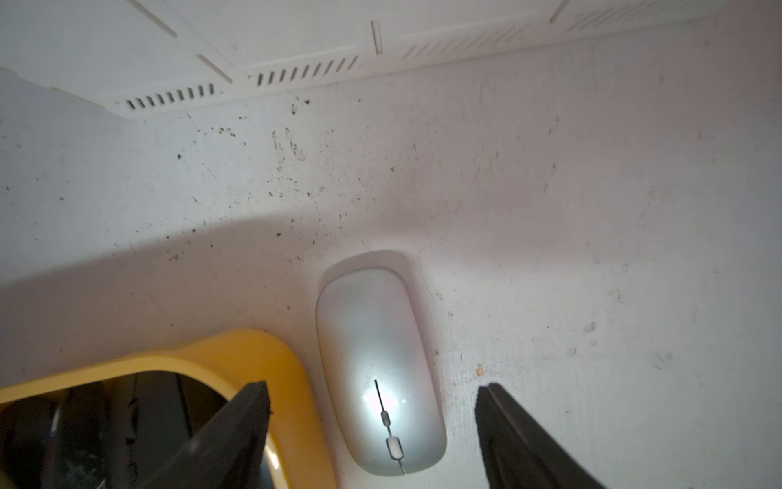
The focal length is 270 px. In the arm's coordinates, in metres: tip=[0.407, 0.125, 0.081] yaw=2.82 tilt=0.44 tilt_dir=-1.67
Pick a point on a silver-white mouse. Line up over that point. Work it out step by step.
Silver-white mouse: at (376, 367)
Going straight down, the gripper lands at: (390, 342)
Offset right in the picture ≈ -0.007 m
Offset up in the picture ≈ -0.013 m
Picture right, in the arm's axes = (cos(yaw), sin(yaw)) = (cos(2.82), sin(2.82)) = (-0.949, 0.316)
Picture up, in the arm's axes = (-sin(yaw), cos(yaw)) = (-0.316, -0.949)
Move = offset right × picture right + offset up × picture up = -0.007 × (-0.949, 0.316) + (-0.013) × (-0.316, -0.949) = (0.011, 0.010) m
Goal = tip + move = (0.407, 0.125) + (0.011, 0.010) = (0.418, 0.135) m
Length of the move = √(0.011² + 0.010²) = 0.015 m
Lined up already (within 0.02 m)? 0.015 < 0.02, so yes
